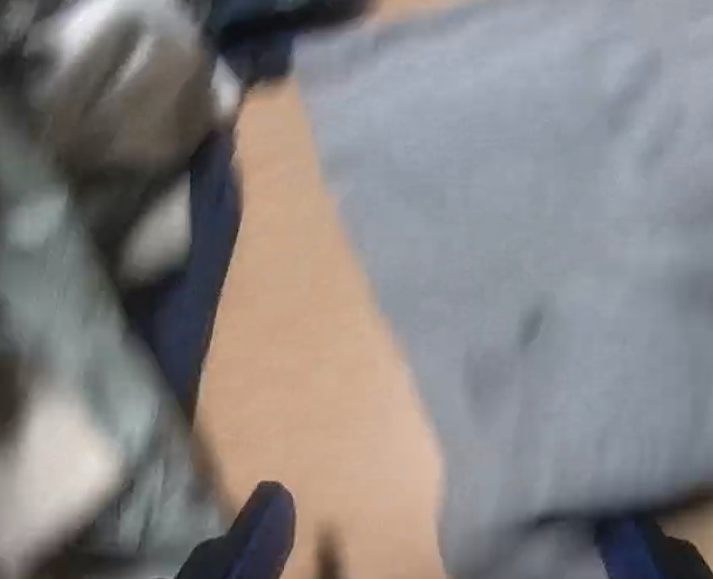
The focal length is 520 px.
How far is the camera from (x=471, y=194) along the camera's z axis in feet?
0.561

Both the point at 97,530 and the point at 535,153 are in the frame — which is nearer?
the point at 97,530

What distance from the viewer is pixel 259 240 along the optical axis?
19.8 cm

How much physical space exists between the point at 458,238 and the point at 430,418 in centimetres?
5.9

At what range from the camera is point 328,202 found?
19.6 cm

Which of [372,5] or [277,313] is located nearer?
[277,313]

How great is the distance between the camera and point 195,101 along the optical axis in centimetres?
22.7

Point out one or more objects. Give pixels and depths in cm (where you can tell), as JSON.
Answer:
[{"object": "grey garment", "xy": [656, 211]}, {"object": "tan table", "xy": [311, 344], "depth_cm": 16.9}]

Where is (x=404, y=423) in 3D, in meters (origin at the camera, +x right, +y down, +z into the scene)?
(0.014, 0.039, 0.146)

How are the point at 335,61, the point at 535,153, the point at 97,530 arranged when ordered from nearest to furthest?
the point at 97,530
the point at 535,153
the point at 335,61

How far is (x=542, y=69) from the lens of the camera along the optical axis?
195 mm

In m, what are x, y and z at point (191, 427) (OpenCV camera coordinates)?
(-0.059, 0.046, 0.171)

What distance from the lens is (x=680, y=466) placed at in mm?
90

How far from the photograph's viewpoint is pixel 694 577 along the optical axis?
0.200ft

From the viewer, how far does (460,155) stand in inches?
7.19

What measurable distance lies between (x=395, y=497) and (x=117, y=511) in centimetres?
8.3

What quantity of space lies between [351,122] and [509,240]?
9.4 centimetres

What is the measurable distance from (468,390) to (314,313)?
61mm
